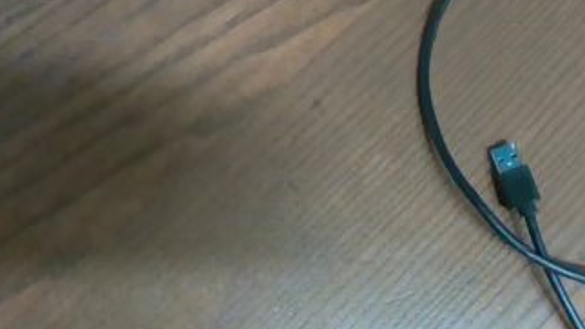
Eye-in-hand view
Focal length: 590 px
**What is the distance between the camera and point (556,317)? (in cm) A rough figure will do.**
approximately 25 centimeters

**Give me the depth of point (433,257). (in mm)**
approximately 253 millimeters

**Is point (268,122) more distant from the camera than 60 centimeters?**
no

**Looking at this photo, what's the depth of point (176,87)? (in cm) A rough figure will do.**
approximately 26 centimeters

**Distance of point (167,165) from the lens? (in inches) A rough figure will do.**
approximately 10 inches

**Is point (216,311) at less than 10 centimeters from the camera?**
no

